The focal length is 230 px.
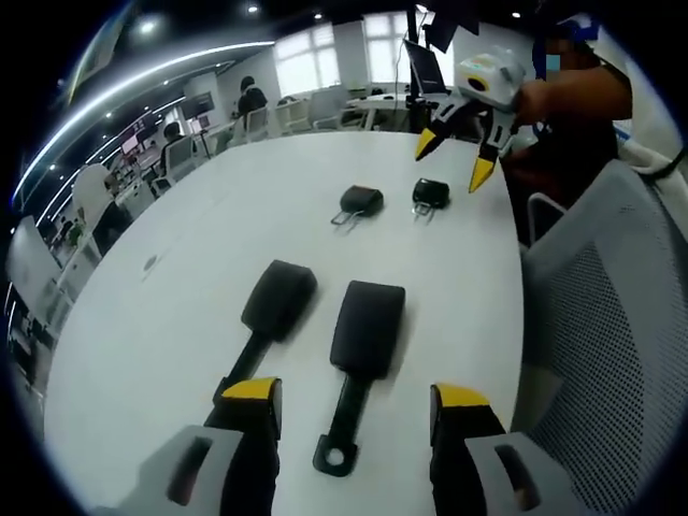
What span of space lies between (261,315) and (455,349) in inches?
6.77

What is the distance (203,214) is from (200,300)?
26.5cm

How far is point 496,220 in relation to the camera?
281mm

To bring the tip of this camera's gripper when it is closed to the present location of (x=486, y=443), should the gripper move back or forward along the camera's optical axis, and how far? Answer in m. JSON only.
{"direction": "back", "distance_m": 0.066}

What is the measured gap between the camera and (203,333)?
0.211 m

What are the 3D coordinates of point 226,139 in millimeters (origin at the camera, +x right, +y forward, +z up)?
(-1621, 2166, 1718)

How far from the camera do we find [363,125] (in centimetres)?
188.3

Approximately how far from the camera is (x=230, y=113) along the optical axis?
294.0 centimetres

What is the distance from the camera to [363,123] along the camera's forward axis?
1.898 meters

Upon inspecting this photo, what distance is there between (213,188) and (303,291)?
51.2cm

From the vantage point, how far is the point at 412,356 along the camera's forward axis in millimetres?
178

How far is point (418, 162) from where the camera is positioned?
426mm

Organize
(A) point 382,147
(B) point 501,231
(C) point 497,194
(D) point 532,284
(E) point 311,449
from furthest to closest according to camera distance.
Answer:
(A) point 382,147, (C) point 497,194, (B) point 501,231, (D) point 532,284, (E) point 311,449

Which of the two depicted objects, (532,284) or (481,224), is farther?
(481,224)

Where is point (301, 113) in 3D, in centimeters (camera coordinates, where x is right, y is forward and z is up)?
(-78.7, 269.0, 239.4)

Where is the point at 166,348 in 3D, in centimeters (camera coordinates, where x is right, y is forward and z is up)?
(-23.2, 19.8, -9.0)

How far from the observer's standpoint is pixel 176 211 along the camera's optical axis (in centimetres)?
46.7

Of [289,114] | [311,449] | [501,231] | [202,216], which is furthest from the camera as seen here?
[289,114]

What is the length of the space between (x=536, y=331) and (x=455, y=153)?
1.495 feet

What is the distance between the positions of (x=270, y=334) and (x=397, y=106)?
6.480ft

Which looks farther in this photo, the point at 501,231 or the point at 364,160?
the point at 364,160

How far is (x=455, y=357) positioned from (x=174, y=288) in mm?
373

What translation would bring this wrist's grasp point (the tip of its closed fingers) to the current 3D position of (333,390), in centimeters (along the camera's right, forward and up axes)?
(-2.0, 5.0, -3.4)

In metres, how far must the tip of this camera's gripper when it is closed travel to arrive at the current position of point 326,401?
0.066

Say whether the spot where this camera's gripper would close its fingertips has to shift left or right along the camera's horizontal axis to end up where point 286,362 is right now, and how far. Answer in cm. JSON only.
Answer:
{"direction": "left", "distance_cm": 6.4}

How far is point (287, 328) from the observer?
202 mm

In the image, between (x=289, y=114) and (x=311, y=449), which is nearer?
(x=311, y=449)
